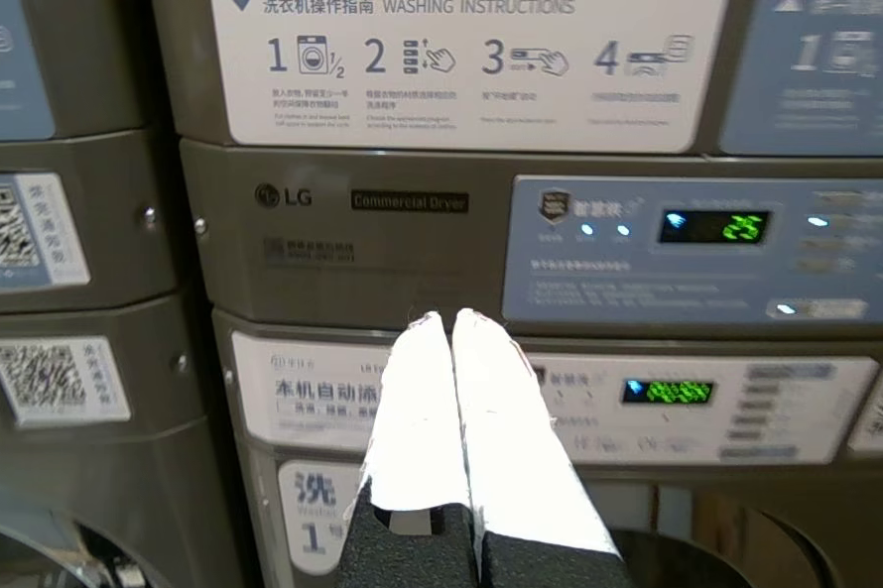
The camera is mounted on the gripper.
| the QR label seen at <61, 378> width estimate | 10 cm. |
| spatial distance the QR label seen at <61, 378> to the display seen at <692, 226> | 50 cm. |
